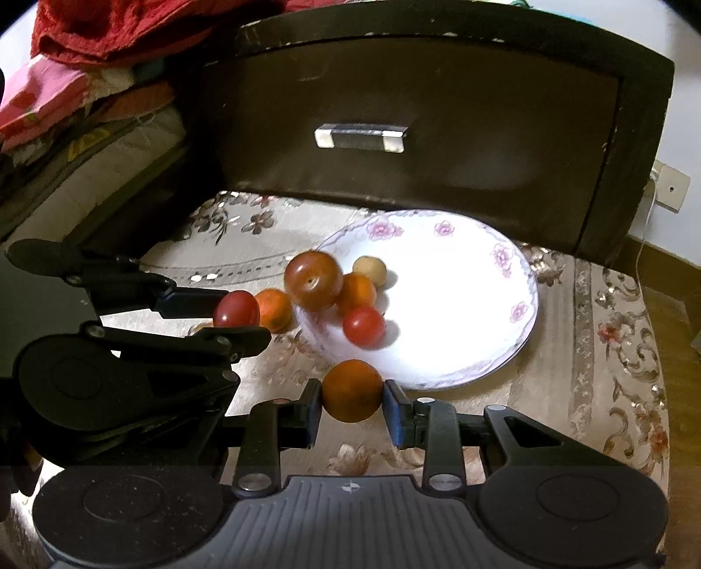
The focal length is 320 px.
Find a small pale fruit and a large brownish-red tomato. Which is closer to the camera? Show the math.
Small pale fruit: at (369, 270), depth ≈ 25.0 cm
Large brownish-red tomato: at (312, 280), depth ≈ 20.6 cm
Depths: 20.6 < 25.0
Closer to the camera: large brownish-red tomato
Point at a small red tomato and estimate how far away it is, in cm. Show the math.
Pixel: (363, 326)
Opposite edges: (363, 305), (363, 348)
Apparent size = 348 - 305 = 43 px
Actual size ≈ 2.9 cm
Distance = focal length · actual size / apparent size = 320 · 2.9 / 43 = 21.6 cm
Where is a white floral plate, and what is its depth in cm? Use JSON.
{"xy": [473, 262], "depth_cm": 26.3}
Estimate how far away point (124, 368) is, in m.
0.084
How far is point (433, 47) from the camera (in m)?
0.191
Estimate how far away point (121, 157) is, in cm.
29.9
